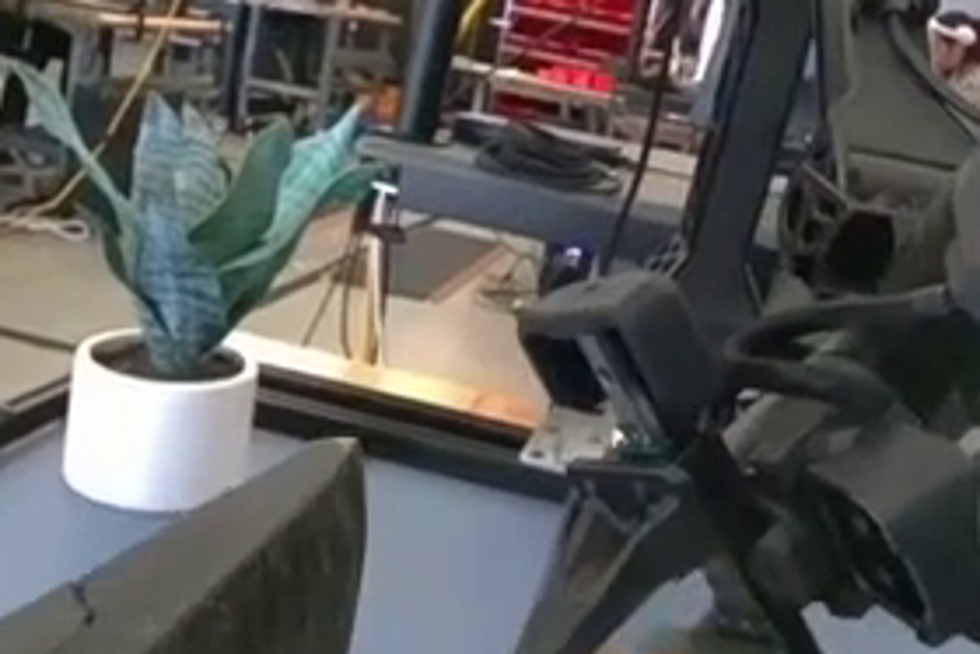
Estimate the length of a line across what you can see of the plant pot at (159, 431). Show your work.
True span ≈ 9.9 cm
Edges: (67, 412), (251, 433)
Span in pixels = sqrt((251 - 67)^2 + (433 - 412)^2) = 185 px
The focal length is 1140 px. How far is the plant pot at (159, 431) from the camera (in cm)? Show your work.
Distance = focal length * true span / span in pixels = 1140 * 9.9 / 185 = 61.0 cm
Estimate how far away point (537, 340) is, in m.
0.34
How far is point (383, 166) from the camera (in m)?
1.19
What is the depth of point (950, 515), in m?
0.31
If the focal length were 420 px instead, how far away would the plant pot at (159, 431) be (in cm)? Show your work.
Distance = focal length * true span / span in pixels = 420 * 9.9 / 185 = 22.5 cm
